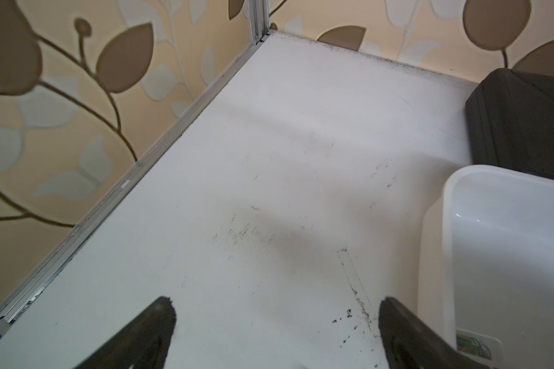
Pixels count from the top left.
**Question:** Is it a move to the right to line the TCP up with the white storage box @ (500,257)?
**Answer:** Yes

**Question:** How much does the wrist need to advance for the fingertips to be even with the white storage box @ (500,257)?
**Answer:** 4.5 inches

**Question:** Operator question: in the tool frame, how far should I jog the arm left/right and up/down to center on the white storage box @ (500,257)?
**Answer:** 9.7 inches right, 3.2 inches down

